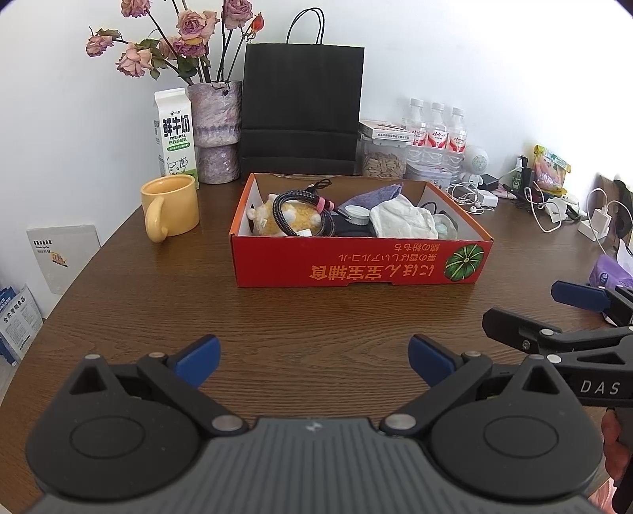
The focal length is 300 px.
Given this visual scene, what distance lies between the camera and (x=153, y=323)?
283 millimetres

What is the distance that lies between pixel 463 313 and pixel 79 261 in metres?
1.181

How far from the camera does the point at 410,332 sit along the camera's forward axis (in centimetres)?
29.6

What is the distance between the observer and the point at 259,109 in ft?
1.839

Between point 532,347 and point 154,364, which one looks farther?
point 532,347

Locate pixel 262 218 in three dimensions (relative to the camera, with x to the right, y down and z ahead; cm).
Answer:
(-6.6, -5.7, 36.2)

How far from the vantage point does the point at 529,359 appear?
76 mm

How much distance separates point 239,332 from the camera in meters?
0.285

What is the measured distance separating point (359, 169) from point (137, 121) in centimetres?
61.2

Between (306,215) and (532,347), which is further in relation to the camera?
(306,215)

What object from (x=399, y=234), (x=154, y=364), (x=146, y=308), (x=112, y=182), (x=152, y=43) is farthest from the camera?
(x=112, y=182)

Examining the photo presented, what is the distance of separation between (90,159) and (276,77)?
2.045 ft

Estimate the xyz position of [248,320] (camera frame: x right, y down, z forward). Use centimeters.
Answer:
(-6.9, 5.9, 29.9)

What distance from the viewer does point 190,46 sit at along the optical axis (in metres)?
0.400

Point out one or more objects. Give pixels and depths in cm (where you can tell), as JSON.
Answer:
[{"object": "white crumpled cloth", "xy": [403, 221], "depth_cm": 37.8}, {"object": "red cardboard box", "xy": [356, 261], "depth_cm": 33.1}, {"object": "yellow plush toy", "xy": [265, 218], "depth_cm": 36.1}, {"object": "coiled braided cable", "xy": [294, 206]}, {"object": "brown table", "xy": [316, 316], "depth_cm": 31.0}, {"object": "black paper bag", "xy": [303, 107], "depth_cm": 56.3}]

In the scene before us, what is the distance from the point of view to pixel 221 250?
409 millimetres

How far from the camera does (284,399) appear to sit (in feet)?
0.744

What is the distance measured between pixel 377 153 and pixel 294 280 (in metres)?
0.422
